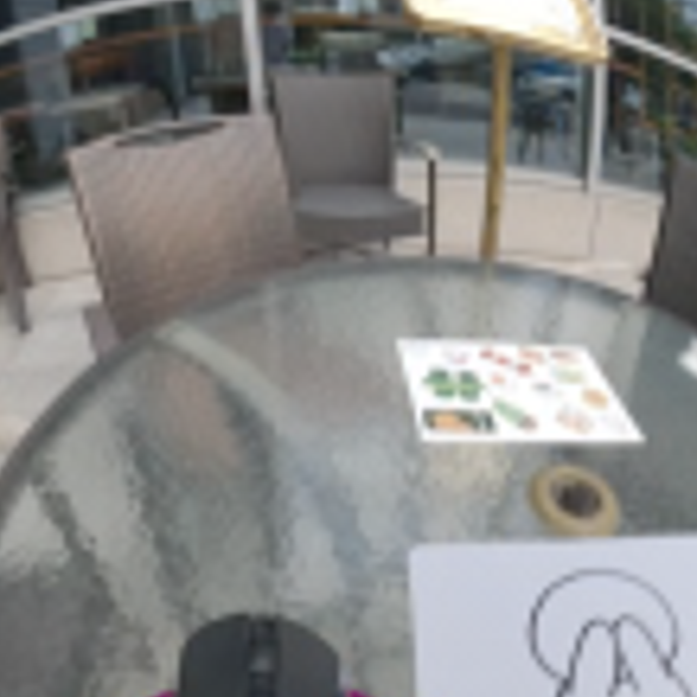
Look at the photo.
Between pixel (610, 463) and pixel (156, 265), the greater distance from the camera belongs to pixel (156, 265).
Relative to the camera, pixel (380, 73) is deeper than pixel (642, 469) by 1.9 m.
The real-world distance between pixel (617, 175) and pixel (610, 463) is approximately 3.2 m.
In this image, the depth of pixel (617, 175) is roughly 3.0 m.
